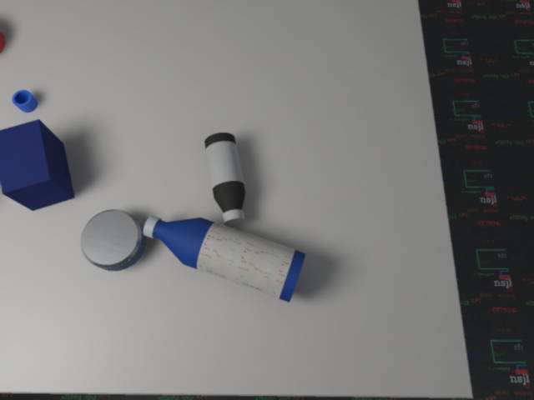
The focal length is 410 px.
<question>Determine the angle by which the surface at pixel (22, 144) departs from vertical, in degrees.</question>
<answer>90 degrees.</answer>
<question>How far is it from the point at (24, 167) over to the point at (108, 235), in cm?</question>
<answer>14 centimeters.</answer>
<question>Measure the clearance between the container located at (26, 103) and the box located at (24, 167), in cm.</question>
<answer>7 centimeters.</answer>
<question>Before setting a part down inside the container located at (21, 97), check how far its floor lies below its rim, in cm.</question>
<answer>2 centimeters.</answer>
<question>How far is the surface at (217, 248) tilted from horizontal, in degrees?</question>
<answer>8 degrees.</answer>
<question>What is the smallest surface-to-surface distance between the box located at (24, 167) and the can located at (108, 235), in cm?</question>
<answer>6 centimeters.</answer>
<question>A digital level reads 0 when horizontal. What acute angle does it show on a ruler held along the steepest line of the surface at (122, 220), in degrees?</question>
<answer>0 degrees.</answer>
